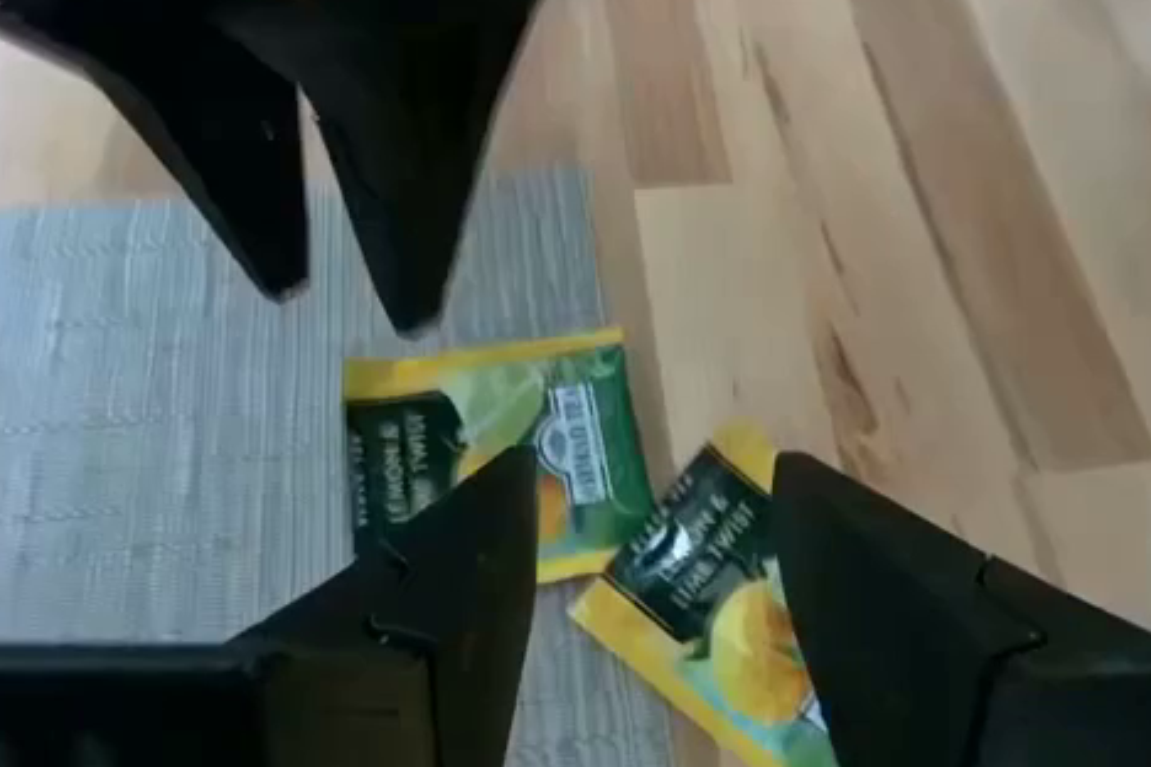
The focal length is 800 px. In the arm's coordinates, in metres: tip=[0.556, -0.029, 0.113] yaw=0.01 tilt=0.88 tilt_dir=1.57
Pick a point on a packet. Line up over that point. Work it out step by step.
Packet: at (684, 603)
Going straight down, the gripper lands at: (642, 632)
Error right in the picture ≈ 0.011 m
Error up in the picture ≈ 0.006 m
Picture right, in the arm's axes = (cos(yaw), sin(yaw)) = (cos(0.01), sin(0.01)) = (1.000, 0.010)
Picture up, in the arm's axes = (-sin(yaw), cos(yaw)) = (-0.010, 1.000)
Move = error right × picture right + error up × picture up = 0.011 × (1.000, 0.010) + 0.006 × (-0.010, 1.000) = (0.011, 0.006) m
Target = tip + move = (0.556, -0.029) + (0.011, 0.006) = (0.567, -0.023) m
Length of the move = √(0.011² + 0.006²) = 0.013 m
Lined up to begin with (within 0.02 m)? 0.013 < 0.02, so yes
